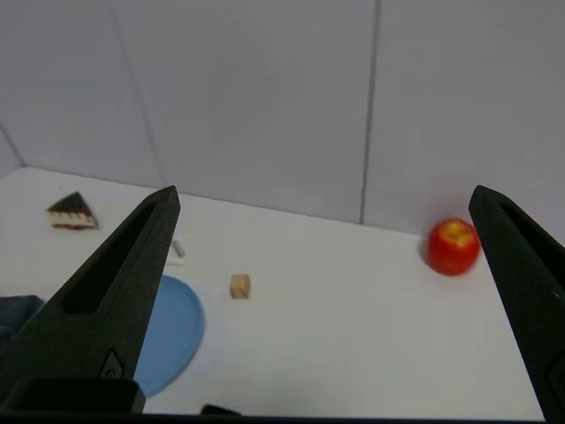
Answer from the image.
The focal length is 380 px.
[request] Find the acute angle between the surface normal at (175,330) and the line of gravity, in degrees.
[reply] 8 degrees
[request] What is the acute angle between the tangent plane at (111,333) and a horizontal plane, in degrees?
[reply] 88 degrees
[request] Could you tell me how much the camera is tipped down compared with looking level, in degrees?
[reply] 38 degrees
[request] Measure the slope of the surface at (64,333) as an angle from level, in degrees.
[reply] 7 degrees
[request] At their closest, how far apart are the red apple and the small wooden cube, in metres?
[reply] 0.27 m
